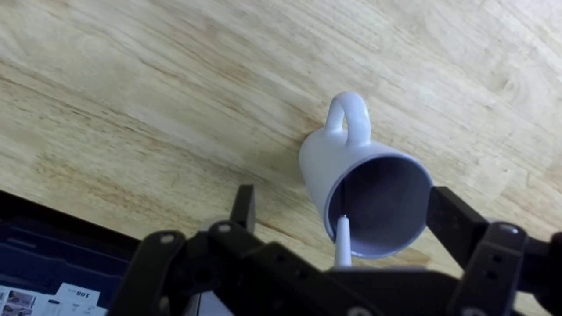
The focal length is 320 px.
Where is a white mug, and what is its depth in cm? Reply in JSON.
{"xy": [369, 183], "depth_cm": 31.7}
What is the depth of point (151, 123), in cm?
31.0
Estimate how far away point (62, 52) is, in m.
0.28
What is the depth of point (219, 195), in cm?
34.4
